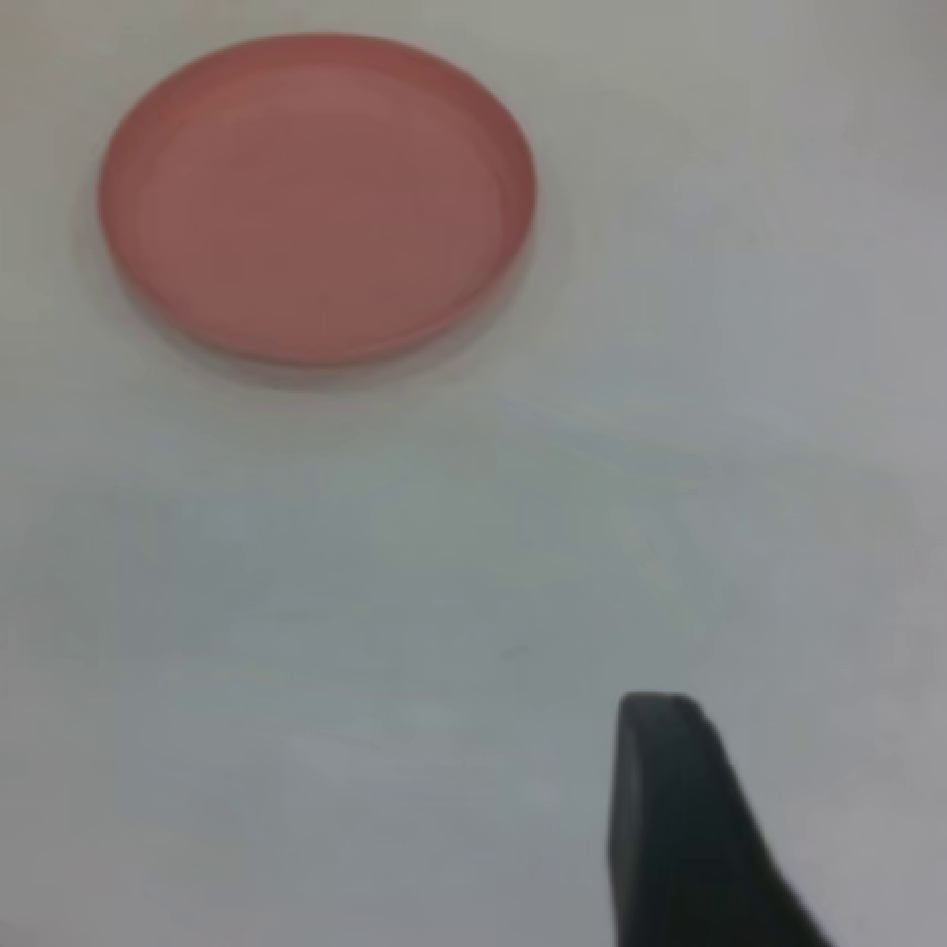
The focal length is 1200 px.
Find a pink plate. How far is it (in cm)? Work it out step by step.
Pixel: (316, 196)
Opposite edges: (99, 199), (533, 199)
Apparent span = 533 − 99 = 434 px
Real span ≈ 20.2 cm
Depth = focal length × real span / apparent span = 1200 × 20.2 / 434 = 55.9 cm
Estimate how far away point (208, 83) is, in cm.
60.2
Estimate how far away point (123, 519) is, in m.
0.49
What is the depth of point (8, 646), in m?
0.46
